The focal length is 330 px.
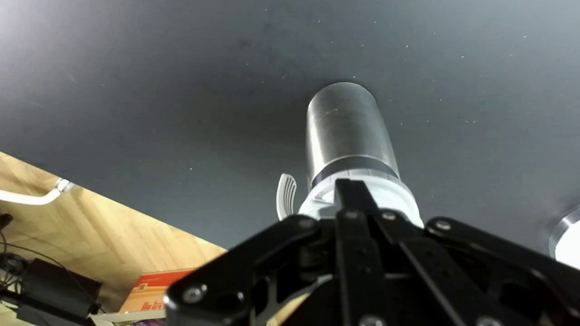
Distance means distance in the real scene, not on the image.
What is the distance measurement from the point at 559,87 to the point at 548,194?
0.172m

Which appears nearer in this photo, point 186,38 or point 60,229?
point 186,38

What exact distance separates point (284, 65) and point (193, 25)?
0.408 feet

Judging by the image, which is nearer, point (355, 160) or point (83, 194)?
point (355, 160)

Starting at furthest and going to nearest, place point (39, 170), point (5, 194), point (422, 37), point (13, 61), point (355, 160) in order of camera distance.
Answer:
point (39, 170) → point (5, 194) → point (13, 61) → point (422, 37) → point (355, 160)

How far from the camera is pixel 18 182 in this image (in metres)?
1.491

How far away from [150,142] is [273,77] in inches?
8.54

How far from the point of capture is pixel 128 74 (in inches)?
17.95

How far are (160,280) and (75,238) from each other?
46.9 cm

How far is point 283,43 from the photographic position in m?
0.422

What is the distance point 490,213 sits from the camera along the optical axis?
0.530m

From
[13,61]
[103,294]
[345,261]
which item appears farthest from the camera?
[103,294]

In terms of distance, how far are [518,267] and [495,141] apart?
432mm

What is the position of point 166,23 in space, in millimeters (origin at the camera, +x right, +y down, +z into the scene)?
(-158, -178, 419)

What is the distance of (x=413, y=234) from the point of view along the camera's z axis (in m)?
0.114

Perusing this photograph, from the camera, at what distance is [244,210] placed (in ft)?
1.833

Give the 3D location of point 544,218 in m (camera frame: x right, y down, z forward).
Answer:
(0.402, 0.086, 0.529)

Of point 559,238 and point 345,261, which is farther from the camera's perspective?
point 559,238

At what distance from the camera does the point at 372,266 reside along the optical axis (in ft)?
0.298

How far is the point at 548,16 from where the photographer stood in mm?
387

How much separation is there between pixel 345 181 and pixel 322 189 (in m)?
0.075

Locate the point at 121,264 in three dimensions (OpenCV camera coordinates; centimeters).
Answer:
(-88.3, 51.7, 172.3)

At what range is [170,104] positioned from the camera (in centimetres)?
47.3
